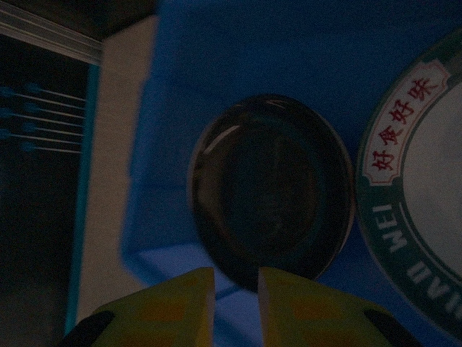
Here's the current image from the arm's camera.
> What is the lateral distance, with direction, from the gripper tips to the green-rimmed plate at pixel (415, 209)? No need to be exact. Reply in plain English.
Approximately 107 mm right.
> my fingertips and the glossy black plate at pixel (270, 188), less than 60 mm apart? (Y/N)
N
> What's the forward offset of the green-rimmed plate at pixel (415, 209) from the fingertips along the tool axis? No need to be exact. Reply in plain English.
73 mm in the pointing direction.
